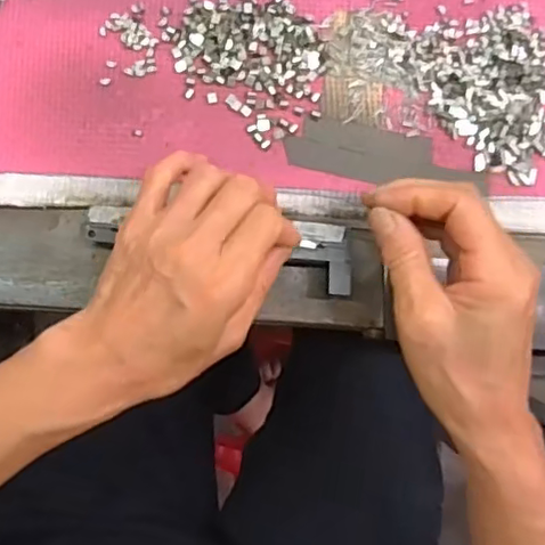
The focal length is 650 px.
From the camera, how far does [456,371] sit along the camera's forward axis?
1.043 ft

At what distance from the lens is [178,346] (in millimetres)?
308

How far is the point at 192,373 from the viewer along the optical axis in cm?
32.6

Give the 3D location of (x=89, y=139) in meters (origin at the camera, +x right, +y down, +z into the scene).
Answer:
(-0.113, -0.082, 0.378)

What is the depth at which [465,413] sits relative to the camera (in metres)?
0.32

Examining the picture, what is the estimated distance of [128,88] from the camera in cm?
38.2

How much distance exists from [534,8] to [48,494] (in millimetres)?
498

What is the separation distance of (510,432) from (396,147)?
0.556ft

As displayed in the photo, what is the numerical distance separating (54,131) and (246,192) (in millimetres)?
140

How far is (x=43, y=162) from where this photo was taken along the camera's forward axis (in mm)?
375

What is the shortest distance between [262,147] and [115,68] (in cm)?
10.4

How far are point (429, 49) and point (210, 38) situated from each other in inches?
5.39

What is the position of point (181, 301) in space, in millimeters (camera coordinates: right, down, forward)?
(-43, 12, 299)

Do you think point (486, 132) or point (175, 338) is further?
point (486, 132)

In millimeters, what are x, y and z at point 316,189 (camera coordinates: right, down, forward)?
(24, -52, 394)

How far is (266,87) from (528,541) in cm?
26.8

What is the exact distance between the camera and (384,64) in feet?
1.32

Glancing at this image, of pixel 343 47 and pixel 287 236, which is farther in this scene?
pixel 343 47

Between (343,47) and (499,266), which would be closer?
(499,266)

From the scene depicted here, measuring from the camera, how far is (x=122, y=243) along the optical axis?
31.9 cm

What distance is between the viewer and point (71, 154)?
1.235 ft
